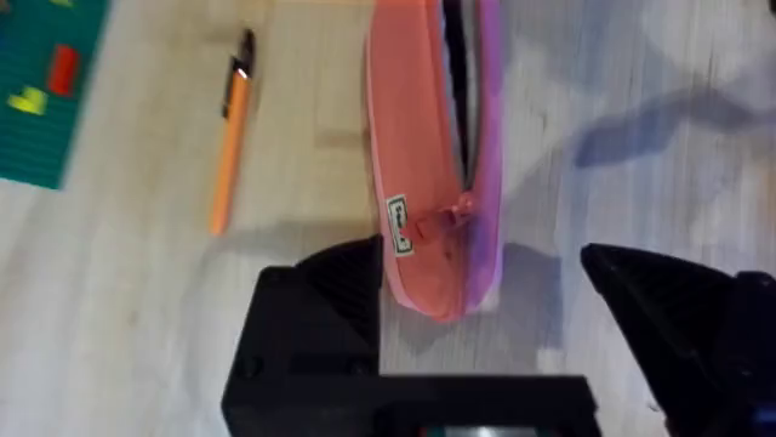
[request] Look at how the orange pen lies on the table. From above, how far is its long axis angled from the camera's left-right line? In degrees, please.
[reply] 82°
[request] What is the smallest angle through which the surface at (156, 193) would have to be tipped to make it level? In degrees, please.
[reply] 0°
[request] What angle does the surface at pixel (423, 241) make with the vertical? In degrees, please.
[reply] 23°
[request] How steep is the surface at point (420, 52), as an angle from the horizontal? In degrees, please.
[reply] 57°
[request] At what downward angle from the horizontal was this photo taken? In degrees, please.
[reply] 84°
